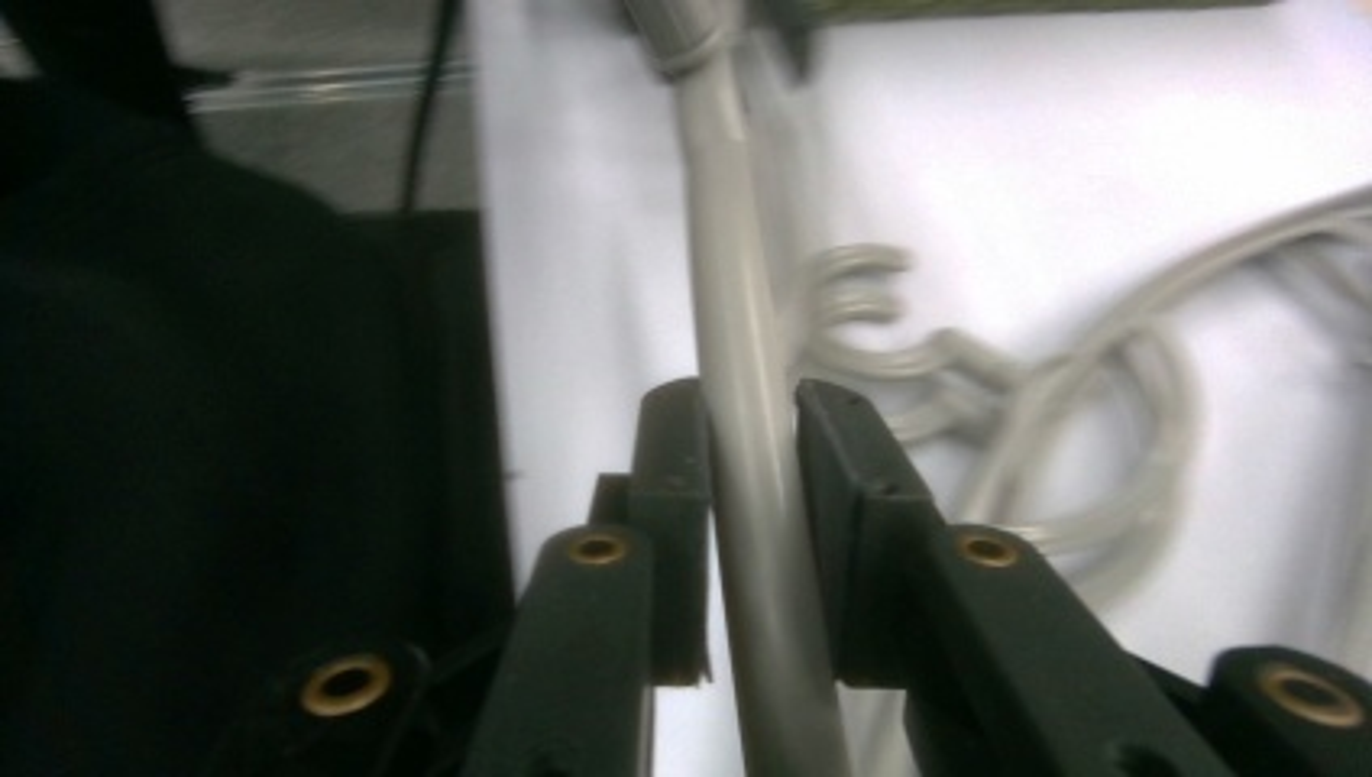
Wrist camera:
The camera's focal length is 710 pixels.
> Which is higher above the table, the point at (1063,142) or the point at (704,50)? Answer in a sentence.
It's the point at (704,50).
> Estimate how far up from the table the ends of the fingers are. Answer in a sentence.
The tips are 0.105m up.
